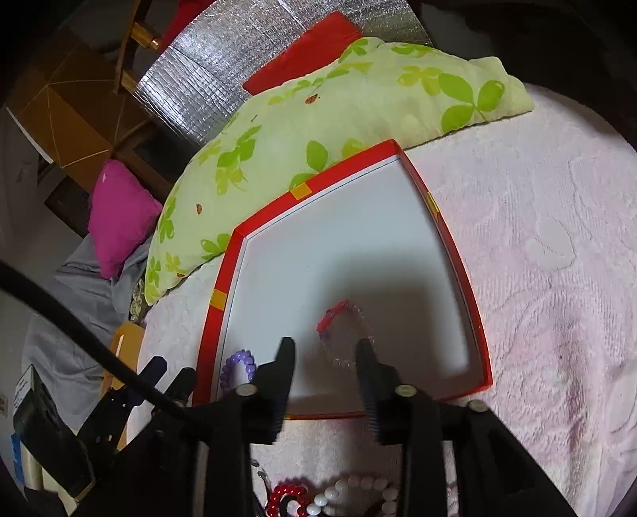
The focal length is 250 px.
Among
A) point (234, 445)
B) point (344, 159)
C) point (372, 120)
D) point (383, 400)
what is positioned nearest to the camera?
point (234, 445)

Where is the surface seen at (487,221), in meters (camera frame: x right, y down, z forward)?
(0.138, -0.049, 0.167)

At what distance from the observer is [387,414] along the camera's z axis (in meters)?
0.07

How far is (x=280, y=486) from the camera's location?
0.14m

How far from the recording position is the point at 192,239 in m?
0.39

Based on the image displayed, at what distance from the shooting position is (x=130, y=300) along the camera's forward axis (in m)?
0.58

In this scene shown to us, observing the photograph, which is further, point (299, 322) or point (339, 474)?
point (299, 322)

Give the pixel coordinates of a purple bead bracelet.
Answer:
(239, 368)

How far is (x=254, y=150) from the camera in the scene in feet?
1.01

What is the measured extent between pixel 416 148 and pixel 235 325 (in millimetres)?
314

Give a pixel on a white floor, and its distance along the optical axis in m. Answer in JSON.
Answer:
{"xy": [517, 265], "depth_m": 0.138}

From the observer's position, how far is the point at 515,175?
0.544 feet

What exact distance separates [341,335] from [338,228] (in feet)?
0.39

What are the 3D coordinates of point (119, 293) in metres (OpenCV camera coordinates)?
(-0.662, 0.043, 0.592)

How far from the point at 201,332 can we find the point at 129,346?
37.7cm

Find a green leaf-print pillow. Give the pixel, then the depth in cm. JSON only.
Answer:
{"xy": [339, 111], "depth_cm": 24.5}

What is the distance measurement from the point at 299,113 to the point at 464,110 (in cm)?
20.9

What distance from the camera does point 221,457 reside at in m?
0.05

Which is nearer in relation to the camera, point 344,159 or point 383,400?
point 383,400

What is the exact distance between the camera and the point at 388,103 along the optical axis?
0.23m
